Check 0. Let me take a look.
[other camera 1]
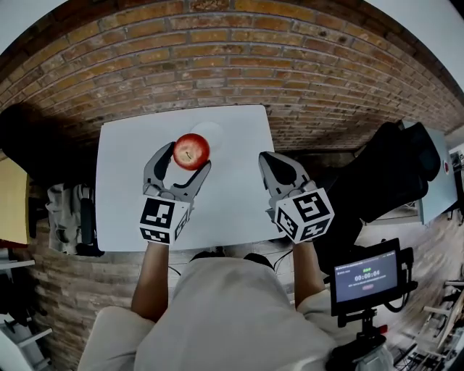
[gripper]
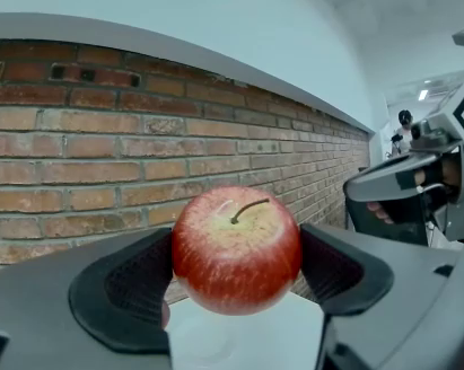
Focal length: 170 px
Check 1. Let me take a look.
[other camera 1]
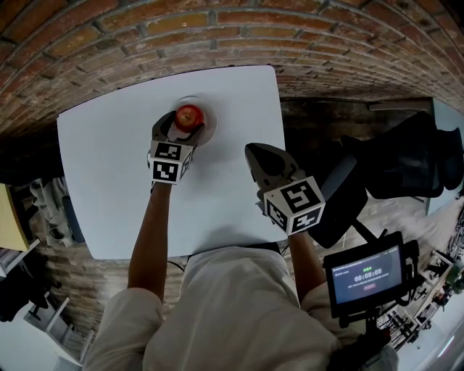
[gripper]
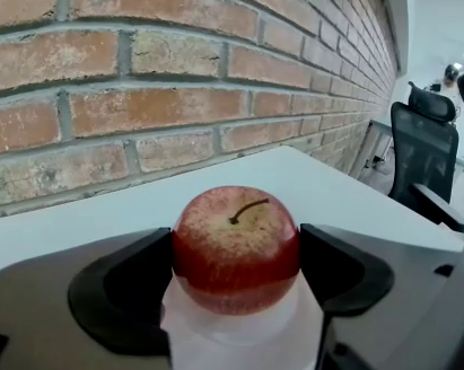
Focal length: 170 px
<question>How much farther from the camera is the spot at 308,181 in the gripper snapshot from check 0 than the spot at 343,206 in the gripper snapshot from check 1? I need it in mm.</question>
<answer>659 mm</answer>
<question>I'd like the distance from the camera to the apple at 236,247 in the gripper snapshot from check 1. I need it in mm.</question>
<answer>88 mm</answer>
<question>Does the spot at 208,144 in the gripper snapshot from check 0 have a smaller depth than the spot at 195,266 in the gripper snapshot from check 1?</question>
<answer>no</answer>
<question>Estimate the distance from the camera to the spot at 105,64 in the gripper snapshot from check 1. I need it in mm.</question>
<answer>113 mm</answer>
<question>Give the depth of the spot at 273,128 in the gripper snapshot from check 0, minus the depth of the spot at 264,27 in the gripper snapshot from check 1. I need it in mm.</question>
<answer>493 mm</answer>
